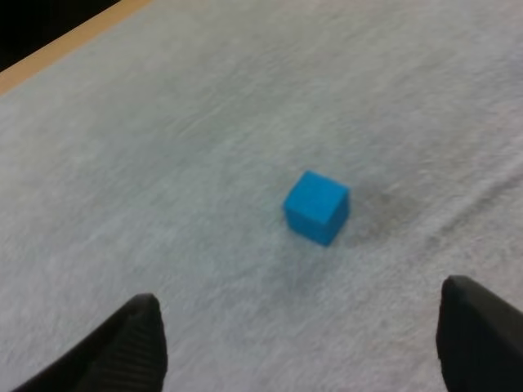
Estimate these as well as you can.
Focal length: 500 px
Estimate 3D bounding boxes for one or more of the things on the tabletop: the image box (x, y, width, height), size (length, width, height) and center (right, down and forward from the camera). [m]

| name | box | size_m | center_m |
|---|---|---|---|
| blue cube | [284, 172, 66, 74] | [0.038, 0.038, 0.034] | [0.042, 0.012, 0.362] |

